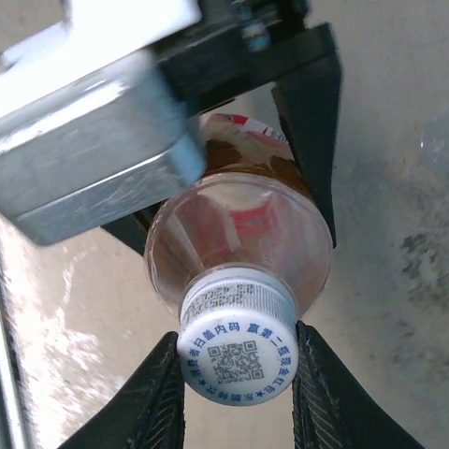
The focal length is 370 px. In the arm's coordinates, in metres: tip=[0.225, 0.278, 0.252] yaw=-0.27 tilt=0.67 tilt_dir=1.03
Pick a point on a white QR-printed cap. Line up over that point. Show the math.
White QR-printed cap: at (237, 346)
Going straight down, the gripper lands at: (185, 299)
Offset right in the image ≈ -0.004 m
Offset up in the image ≈ 0.002 m
Image right, in the arm's axes = (cos(yaw), sin(yaw)) = (cos(-0.27), sin(-0.27)) = (0.964, -0.267)
Image up, in the arm's axes = (-sin(yaw), cos(yaw)) = (0.267, 0.964)
Move = offset right · image right + offset up · image up = -0.004 · (0.964, -0.267) + 0.002 · (0.267, 0.964) = (-0.003, 0.003) m
Target = tip + move = (0.225, 0.278) + (-0.003, 0.003) = (0.222, 0.281) m
Length of the move = √((-0.003)² + 0.003²) = 0.004 m
Lined up before the move (within 0.02 m)? 0.004 < 0.02, so yes
